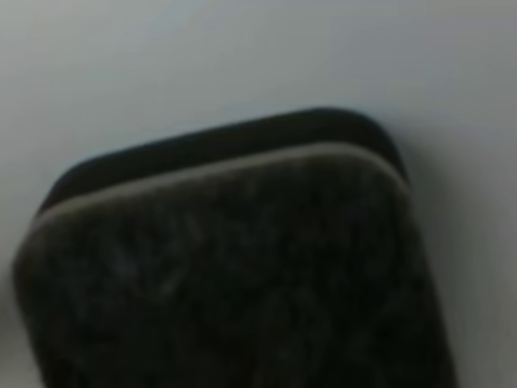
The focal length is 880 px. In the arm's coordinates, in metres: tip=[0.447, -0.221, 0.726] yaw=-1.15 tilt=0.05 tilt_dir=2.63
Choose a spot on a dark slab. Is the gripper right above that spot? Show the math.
Dark slab: at (237, 293)
Spot straight below the gripper: (269, 334)
Error right in the picture ≈ -0.003 m
Error up in the picture ≈ 0.017 m
Picture right, in the arm's axes = (cos(yaw), sin(yaw)) = (cos(-1.15), sin(-1.15)) = (0.408, -0.913)
Picture up, in the arm's axes = (-sin(yaw), cos(yaw)) = (0.913, 0.408)
Move = error right * picture right + error up * picture up = -0.003 * (0.408, -0.913) + 0.017 * (0.913, 0.408) = (0.014, 0.010) m
Goal = tip + move = (0.447, -0.221) + (0.014, 0.010) = (0.461, -0.211) m
Distance to move = sqrt(0.014^2 + 0.010^2) = 0.017 m
Lined up (within 0.02 m)? 0.017 < 0.02, so yes
